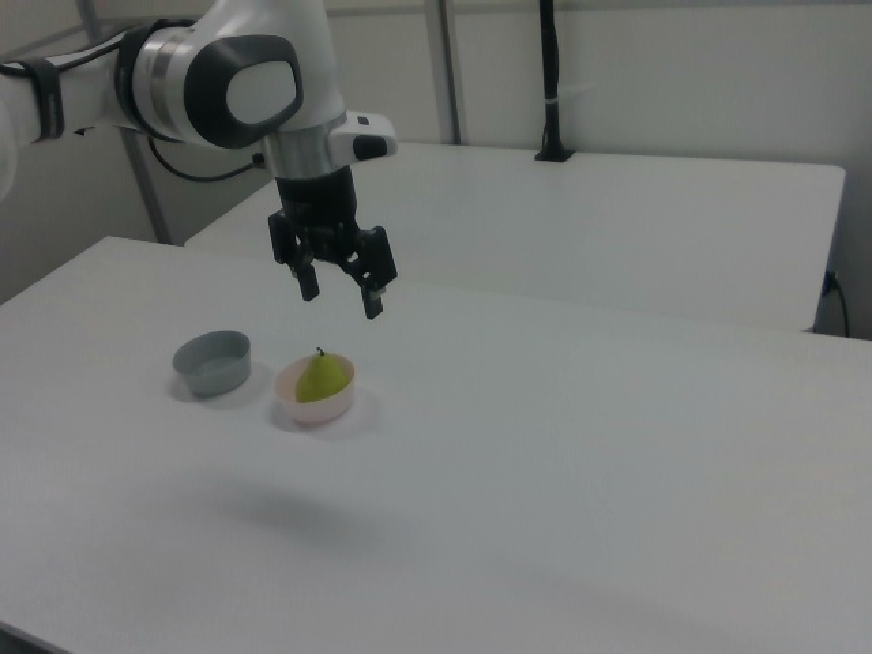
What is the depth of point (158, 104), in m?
0.684
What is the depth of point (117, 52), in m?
0.711
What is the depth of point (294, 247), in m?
0.917
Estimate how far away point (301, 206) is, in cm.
80.5
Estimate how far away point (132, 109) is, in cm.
71.5
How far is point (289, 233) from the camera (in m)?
0.890
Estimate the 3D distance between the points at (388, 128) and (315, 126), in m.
0.074
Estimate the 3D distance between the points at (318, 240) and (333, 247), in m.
0.025
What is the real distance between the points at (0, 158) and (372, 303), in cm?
39.9
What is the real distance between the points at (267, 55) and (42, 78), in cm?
18.0
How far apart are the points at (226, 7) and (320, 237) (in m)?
0.245
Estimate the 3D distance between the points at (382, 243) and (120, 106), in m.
0.268
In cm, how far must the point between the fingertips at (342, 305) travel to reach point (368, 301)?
5.5
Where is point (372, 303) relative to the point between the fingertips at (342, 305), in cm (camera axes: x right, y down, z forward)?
3.6, -0.2, -4.3
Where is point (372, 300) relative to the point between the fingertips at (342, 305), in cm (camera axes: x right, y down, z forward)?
3.6, -0.5, -4.6
